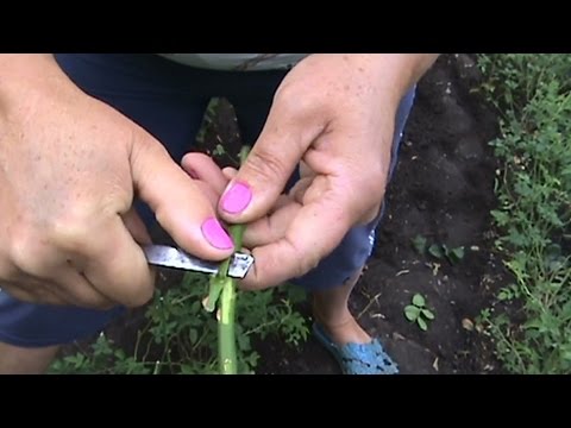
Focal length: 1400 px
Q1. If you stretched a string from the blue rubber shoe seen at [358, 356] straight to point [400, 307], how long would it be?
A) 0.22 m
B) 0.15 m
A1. B

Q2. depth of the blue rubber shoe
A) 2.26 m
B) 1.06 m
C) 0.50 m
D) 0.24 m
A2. A

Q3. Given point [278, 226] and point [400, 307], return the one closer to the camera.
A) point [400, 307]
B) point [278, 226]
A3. B

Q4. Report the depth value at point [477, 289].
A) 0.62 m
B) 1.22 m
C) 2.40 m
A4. C

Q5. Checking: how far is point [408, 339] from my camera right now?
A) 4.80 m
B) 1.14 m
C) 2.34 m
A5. C

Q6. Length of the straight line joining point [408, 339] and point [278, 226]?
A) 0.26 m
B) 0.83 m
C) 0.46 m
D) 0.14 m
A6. B

